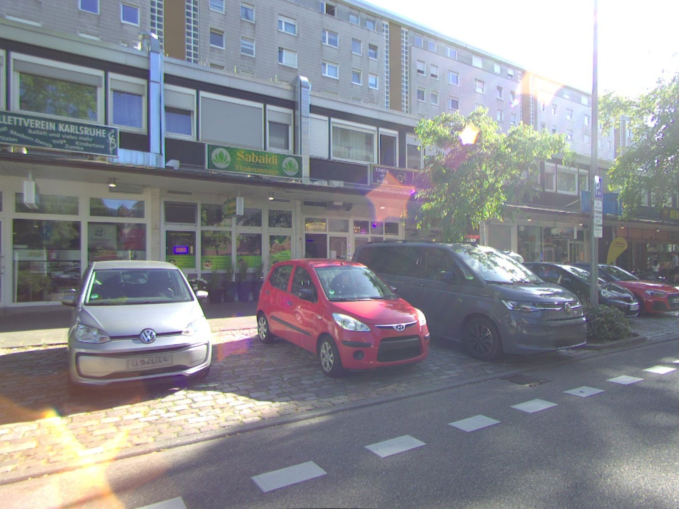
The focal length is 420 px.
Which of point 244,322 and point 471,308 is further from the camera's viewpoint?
point 244,322

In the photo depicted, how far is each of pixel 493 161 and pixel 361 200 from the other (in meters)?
6.75

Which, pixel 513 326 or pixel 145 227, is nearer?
pixel 513 326

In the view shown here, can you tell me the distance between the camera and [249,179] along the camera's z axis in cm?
1168

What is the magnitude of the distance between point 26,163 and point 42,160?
2.02 ft

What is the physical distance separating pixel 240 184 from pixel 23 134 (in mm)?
5179

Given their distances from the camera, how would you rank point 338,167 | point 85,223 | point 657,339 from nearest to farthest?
1. point 657,339
2. point 85,223
3. point 338,167

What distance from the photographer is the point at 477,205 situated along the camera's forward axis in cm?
1023

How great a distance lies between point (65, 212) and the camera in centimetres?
1116

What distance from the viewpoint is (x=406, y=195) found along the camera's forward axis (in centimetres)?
1481

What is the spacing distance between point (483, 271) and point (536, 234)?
57.1 feet

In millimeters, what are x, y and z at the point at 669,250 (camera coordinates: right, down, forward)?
(24614, -319, 31651)

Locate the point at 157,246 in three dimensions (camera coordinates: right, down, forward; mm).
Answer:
(-5421, -220, 12376)

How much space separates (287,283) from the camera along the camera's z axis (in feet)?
22.7

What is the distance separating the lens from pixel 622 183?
58.6ft

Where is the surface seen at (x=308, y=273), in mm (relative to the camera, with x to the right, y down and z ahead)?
(-477, 285, 6412)

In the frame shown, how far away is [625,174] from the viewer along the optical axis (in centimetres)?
1814

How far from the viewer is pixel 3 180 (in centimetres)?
1047

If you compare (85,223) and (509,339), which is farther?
(85,223)

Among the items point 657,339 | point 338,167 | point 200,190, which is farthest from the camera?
point 338,167

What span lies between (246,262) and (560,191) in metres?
18.8

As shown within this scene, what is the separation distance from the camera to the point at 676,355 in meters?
6.91

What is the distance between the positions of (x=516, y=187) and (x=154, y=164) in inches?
352
